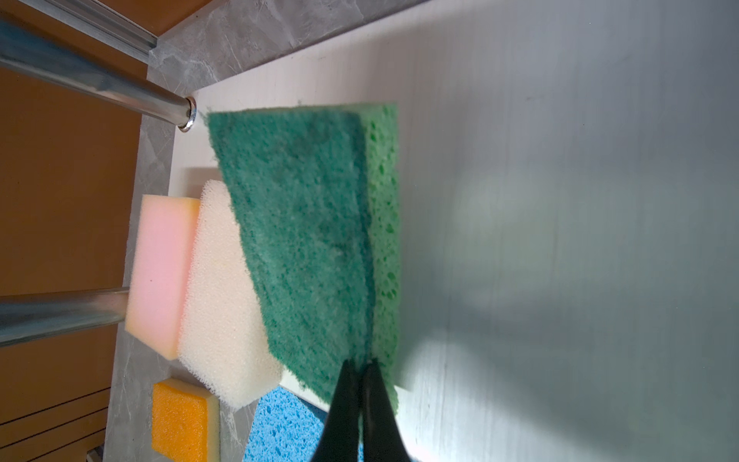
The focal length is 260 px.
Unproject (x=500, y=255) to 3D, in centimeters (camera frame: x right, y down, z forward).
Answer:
(5.5, 1.2, 10.2)

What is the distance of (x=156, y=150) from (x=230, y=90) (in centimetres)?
31.5

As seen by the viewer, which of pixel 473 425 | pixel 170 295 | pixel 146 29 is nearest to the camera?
pixel 473 425

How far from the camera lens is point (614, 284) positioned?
0.085 meters

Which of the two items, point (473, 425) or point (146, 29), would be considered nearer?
point (473, 425)

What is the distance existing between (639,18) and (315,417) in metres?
0.269

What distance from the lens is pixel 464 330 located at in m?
0.107

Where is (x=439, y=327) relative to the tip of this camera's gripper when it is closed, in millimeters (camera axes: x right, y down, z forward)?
(35, -8, 18)

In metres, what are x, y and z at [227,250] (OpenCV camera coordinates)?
(-0.077, 0.014, 0.151)

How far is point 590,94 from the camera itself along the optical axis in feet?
0.300

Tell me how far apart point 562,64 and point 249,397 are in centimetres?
20.2

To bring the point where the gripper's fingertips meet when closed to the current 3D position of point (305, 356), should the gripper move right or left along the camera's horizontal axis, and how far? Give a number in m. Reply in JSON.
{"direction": "left", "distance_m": 0.023}

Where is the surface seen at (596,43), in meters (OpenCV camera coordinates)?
(0.084, -0.060, 0.092)

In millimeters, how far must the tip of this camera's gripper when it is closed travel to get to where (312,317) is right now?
25

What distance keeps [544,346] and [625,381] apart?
2.2 cm

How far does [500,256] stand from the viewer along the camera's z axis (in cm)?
10.2

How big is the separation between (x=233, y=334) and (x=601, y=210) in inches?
6.82

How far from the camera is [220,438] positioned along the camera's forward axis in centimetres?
28.3

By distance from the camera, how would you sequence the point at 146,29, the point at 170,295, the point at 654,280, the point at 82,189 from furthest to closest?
the point at 146,29 > the point at 82,189 > the point at 170,295 > the point at 654,280

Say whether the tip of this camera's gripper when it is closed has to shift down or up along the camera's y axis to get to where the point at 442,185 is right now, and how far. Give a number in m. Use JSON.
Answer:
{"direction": "up", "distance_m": 0.066}

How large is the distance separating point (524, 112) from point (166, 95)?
26.6cm

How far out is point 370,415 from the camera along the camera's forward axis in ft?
0.220

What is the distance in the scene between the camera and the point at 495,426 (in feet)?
0.325

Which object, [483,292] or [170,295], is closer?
[483,292]

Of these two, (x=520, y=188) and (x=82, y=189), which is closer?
(x=520, y=188)

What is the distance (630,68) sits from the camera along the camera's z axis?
8.7 cm

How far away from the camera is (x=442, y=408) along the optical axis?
0.358ft
